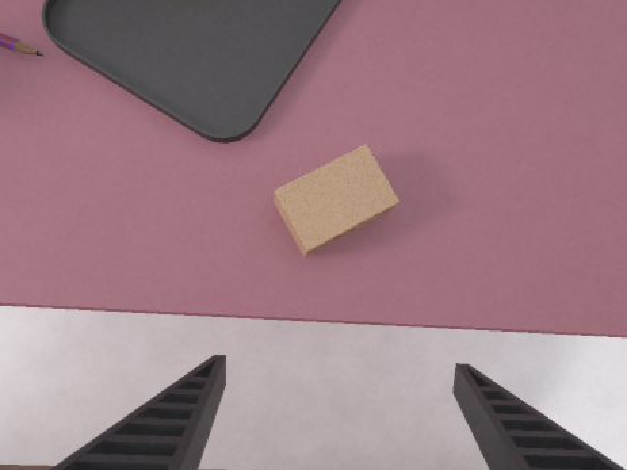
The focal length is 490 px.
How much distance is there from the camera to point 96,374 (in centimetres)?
100.5

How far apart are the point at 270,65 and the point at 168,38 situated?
8.1 centimetres

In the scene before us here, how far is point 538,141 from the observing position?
39.8 centimetres

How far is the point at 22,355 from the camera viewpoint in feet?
3.27

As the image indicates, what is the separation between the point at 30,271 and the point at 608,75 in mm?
483

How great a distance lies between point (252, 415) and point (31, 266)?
764mm

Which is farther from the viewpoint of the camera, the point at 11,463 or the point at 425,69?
the point at 11,463

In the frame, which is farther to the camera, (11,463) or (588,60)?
(11,463)

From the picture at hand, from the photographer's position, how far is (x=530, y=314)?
37.4 cm

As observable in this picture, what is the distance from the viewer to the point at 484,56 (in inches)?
15.98

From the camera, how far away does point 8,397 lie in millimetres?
983

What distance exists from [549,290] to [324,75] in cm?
24.4

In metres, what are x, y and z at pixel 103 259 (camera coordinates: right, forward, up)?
(-0.150, 0.351, -0.017)

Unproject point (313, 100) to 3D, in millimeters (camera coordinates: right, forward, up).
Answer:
(0, 385, 106)

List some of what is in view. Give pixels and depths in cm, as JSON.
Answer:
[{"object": "box", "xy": [335, 199], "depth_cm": 33.9}, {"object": "pencil", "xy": [2, 39], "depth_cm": 36.1}, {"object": "tray", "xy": [195, 38], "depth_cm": 38.1}]

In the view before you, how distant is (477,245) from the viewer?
379mm

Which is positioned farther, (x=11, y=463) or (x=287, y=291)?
(x=11, y=463)

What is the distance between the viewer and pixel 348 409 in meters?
1.04
